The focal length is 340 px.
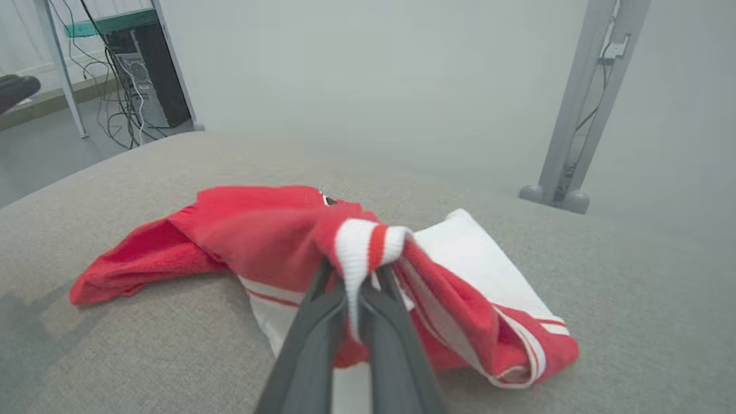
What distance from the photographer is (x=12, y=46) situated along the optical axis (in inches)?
69.58

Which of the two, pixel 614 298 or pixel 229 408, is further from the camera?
pixel 614 298

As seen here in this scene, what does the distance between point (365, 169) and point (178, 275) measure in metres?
0.270

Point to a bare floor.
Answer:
(10, 149)

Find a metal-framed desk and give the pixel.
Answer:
(64, 59)

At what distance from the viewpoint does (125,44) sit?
55.86 inches

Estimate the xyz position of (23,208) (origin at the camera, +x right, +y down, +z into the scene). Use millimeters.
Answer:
(-457, 2, 414)

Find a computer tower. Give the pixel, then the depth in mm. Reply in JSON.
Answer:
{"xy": [149, 73], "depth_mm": 1510}

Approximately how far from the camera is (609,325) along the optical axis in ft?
0.805

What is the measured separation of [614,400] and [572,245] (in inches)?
6.14

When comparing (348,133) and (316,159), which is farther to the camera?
(348,133)

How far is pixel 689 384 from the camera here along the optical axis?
209 mm

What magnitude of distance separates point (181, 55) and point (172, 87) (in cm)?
90.3

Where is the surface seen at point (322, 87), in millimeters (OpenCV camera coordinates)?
(-106, -272, 781)

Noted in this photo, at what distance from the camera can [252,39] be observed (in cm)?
80.0

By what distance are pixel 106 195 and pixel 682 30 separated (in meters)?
0.796

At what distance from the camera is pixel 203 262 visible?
0.925 feet

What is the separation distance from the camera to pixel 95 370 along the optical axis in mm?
228

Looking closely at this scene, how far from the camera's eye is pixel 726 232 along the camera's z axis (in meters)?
0.551

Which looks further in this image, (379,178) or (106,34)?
(106,34)
